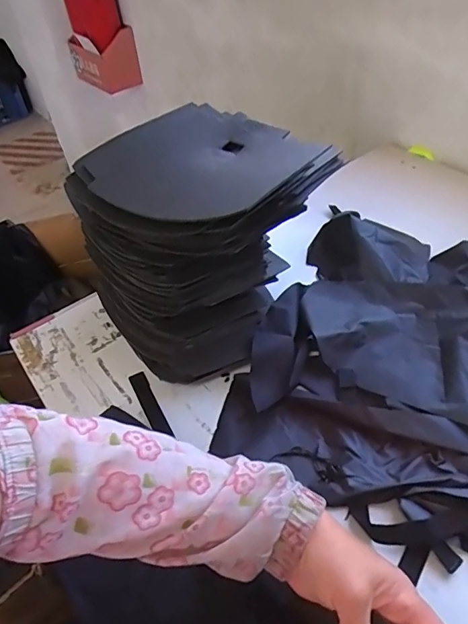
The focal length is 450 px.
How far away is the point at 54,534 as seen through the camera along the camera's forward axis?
309 millimetres

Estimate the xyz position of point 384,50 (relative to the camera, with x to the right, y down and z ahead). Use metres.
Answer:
(0.304, -0.528, 0.916)

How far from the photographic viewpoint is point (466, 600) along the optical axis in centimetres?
40.9

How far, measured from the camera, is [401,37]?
87.8cm

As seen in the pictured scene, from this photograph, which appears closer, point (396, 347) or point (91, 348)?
point (396, 347)

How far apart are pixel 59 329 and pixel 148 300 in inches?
7.38

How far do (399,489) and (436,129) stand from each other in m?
0.75

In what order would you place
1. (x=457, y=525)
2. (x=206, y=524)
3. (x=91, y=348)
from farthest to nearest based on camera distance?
(x=91, y=348) → (x=457, y=525) → (x=206, y=524)

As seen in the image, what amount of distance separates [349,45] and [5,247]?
1.03 metres

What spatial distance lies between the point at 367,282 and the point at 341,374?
167mm

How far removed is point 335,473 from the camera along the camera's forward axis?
0.50 metres

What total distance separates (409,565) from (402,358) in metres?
0.24

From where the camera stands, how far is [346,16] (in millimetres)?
946

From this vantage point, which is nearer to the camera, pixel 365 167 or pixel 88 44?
pixel 365 167

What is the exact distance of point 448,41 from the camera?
0.82 metres

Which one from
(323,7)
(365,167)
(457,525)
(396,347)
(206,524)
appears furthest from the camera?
(323,7)

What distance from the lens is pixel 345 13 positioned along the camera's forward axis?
0.95 m

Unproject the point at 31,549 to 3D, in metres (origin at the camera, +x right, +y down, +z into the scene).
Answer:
(-0.137, 0.160, 0.306)

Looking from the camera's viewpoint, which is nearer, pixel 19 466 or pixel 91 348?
pixel 19 466

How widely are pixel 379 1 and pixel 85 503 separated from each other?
3.249 feet

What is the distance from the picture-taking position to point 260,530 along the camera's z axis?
0.33m

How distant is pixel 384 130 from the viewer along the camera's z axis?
99.4 centimetres

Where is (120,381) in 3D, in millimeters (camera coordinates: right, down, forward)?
(-154, 94, 612)
